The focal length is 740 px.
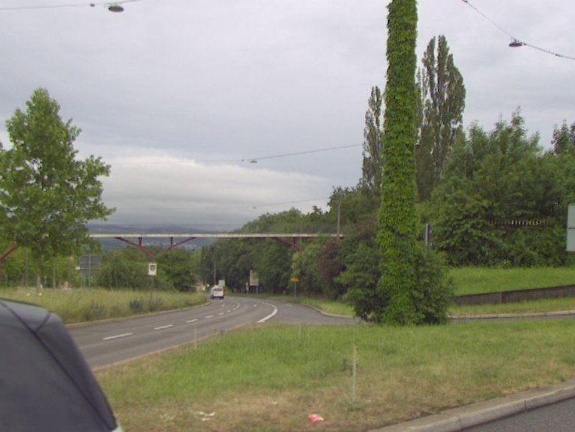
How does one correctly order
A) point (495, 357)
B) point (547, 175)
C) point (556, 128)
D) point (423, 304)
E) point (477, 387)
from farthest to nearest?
point (556, 128) > point (547, 175) > point (423, 304) > point (495, 357) > point (477, 387)

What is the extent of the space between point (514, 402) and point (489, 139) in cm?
4534

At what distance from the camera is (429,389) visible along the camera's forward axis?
347 inches

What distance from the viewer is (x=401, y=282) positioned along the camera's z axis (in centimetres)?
2320

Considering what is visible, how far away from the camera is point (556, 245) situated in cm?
4365

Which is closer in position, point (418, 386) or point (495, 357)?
point (418, 386)

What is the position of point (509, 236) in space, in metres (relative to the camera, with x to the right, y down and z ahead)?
(13.16, 1.24, 44.81)

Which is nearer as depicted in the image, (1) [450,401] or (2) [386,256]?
(1) [450,401]

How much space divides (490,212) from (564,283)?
422 inches

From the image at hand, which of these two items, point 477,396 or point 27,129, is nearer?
point 477,396

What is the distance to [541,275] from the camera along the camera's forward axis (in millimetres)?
37651

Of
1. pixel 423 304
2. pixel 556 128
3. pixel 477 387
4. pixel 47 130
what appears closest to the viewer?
pixel 477 387

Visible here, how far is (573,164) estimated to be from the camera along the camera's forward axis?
45591 mm

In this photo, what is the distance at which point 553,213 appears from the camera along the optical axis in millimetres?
44898

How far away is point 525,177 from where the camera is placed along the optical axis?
149 ft

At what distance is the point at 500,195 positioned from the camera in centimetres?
4533

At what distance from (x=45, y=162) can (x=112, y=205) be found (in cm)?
377

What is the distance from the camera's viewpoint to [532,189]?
45.2 metres

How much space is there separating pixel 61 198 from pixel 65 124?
12.5ft

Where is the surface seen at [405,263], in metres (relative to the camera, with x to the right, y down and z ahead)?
(3.65, 1.45, 23.19)

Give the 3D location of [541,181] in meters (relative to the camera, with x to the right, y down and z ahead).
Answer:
(14.81, -1.85, 44.54)

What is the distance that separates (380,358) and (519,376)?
3057 millimetres

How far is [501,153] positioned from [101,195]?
2357 cm
